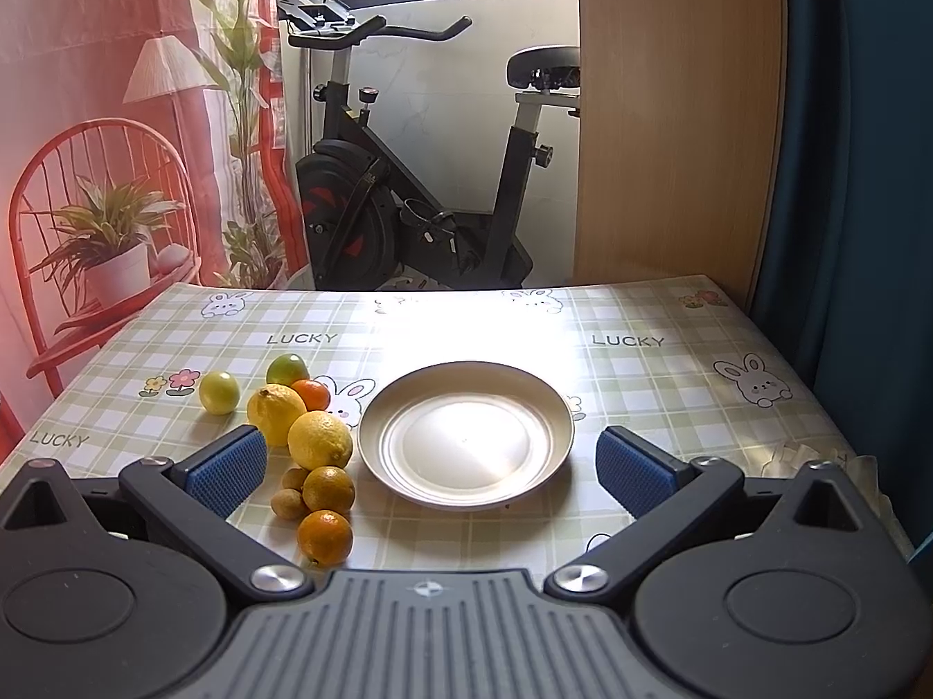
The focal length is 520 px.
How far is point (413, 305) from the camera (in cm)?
71.8
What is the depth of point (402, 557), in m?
0.366
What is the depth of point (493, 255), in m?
1.328
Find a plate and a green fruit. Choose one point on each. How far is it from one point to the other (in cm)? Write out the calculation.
Plate: pixel (457, 434), depth ≈ 47.9 cm
Green fruit: pixel (287, 369), depth ≈ 53.2 cm
Difference across the image ≈ 18.4 cm
Depth difference = 53.2 - 47.9 = 5.3 cm
Straight-line distance = sqrt(difference across the image^2 + depth difference^2) = sqrt(18.4^2 + 5.3^2) = 19.1 cm
